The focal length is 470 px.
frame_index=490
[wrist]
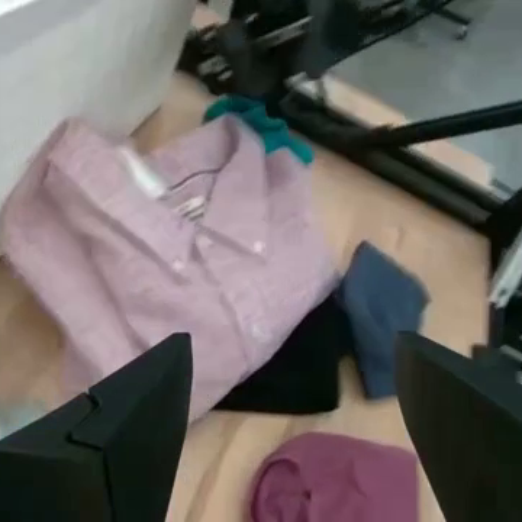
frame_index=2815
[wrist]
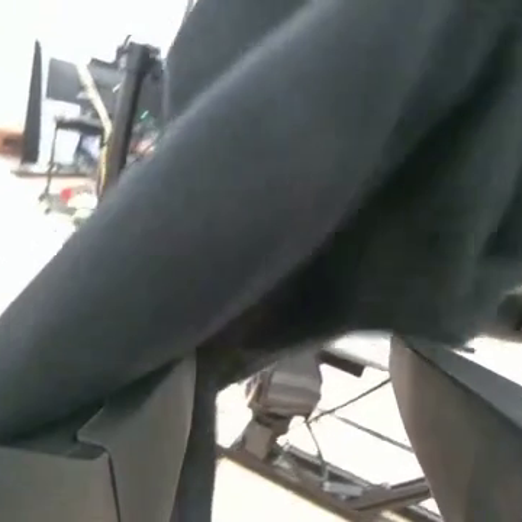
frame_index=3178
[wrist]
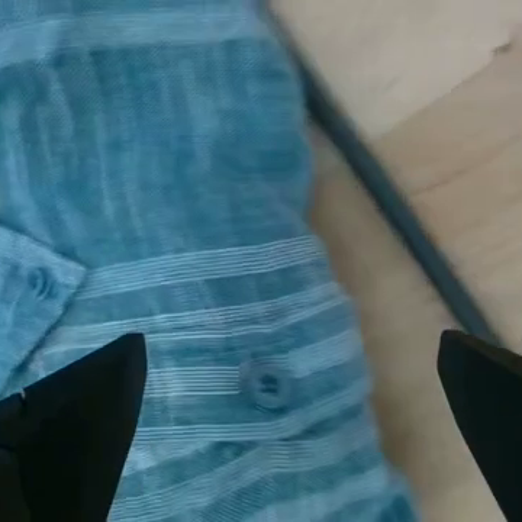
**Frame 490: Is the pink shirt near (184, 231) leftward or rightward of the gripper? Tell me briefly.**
I'd say left.

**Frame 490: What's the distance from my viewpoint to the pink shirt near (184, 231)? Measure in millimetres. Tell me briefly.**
I'd estimate 361 millimeters.

